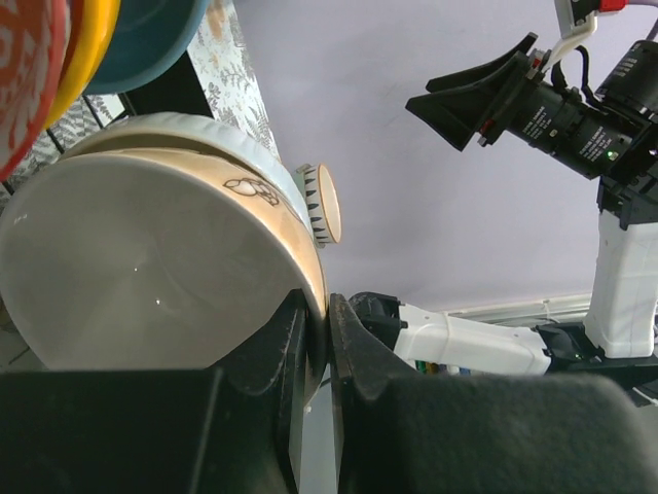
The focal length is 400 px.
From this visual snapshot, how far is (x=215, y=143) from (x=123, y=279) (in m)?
0.072

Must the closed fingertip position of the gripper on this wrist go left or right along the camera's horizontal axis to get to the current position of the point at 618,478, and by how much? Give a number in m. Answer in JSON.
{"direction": "right", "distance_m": 0.023}

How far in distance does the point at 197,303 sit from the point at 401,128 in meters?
0.566

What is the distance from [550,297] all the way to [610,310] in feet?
1.275

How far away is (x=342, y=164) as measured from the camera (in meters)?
0.707

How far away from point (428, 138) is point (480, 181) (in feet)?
0.414

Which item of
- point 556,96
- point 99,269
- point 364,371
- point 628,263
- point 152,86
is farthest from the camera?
point 628,263

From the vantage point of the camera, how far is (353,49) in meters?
0.604

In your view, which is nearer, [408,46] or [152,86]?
[152,86]

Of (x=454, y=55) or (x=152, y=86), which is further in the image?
(x=454, y=55)

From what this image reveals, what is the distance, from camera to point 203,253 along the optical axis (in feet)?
0.577

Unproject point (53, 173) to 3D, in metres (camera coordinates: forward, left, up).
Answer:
(0.117, 0.078, 0.023)

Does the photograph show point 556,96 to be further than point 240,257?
Yes

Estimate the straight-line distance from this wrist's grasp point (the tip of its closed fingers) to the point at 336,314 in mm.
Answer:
34

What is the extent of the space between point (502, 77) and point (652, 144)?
156mm

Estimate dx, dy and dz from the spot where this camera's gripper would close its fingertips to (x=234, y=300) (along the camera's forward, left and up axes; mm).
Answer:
(31, 37, -4)

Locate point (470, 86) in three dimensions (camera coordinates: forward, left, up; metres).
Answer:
(0.391, -0.146, 0.159)

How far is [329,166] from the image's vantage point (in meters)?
0.710

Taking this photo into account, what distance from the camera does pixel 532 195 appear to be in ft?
2.337

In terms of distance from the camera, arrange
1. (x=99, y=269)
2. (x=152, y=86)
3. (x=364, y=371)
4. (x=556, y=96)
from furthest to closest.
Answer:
(x=556, y=96) → (x=152, y=86) → (x=99, y=269) → (x=364, y=371)

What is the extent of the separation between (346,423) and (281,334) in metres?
0.041

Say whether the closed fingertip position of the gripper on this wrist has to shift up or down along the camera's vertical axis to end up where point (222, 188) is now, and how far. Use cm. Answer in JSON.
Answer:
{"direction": "up", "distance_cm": 3.5}

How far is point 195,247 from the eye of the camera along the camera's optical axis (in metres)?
0.174

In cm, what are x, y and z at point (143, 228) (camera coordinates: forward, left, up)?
(16.2, 7.1, 0.9)

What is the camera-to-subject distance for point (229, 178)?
0.381 feet

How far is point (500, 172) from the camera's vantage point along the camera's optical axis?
2.272ft

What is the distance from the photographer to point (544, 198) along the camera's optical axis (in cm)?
71.3
